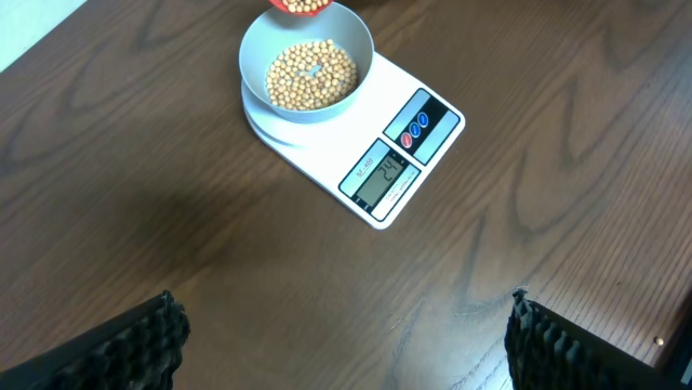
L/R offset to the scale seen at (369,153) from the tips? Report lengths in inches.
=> 0.8 inches to the right to line up with the scale.
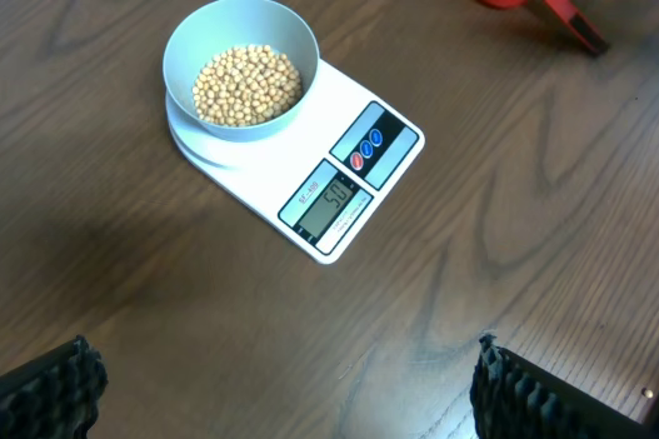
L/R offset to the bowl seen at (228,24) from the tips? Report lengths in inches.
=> 2.1 inches to the left to line up with the bowl.
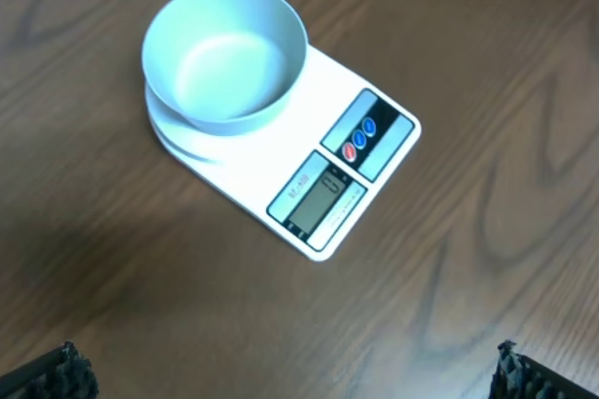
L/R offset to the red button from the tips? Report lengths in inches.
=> 1.8 inches to the right to line up with the red button.
